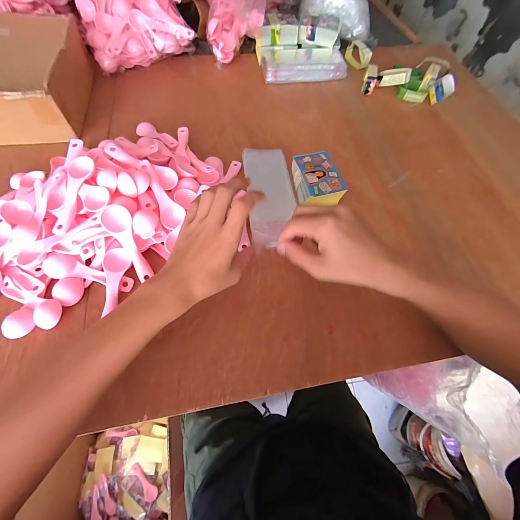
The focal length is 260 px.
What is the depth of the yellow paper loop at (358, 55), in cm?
66.2
